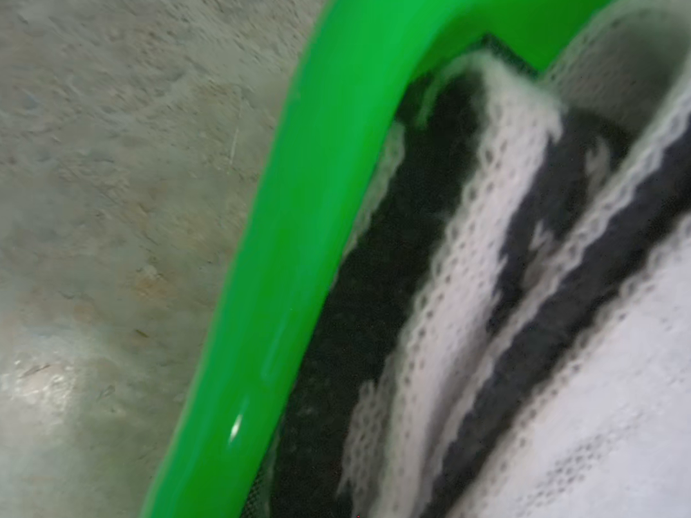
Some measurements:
Kindly provide the distance between point (58, 475) and point (120, 369). In cm, please. Reply in plain English. -> The direct distance between point (58, 475) and point (120, 369) works out to 3.9 cm.
Estimate the distance that separates point (153, 311) and point (29, 307). In cm, please. Reply in plain English. -> A straight line from point (153, 311) to point (29, 307) would be 3.3 cm long.
How far does point (52, 196) lie from the point of view of this shot? In cm, please. Reply in plain English. -> From the lens, point (52, 196) is about 13.2 cm away.
Quick one: depth of point (57, 159)? In cm, please. Reply in plain English. -> The range from the camera to point (57, 159) is 13.1 cm.
Camera distance of point (29, 307)? In cm, please. Reply in plain English. -> Along the camera's viewing axis, point (29, 307) is 13.5 cm out.
Find the distance between point (153, 311) and the camera. In cm, please. Reply in plain English. -> Relative to the camera, point (153, 311) sits at a depth of 15.0 cm.
Roughly how far is point (140, 190) from point (57, 159) in the actual scene? In cm, please. Reply in plain English. -> As the crow flies, point (140, 190) to point (57, 159) is 2.2 cm.
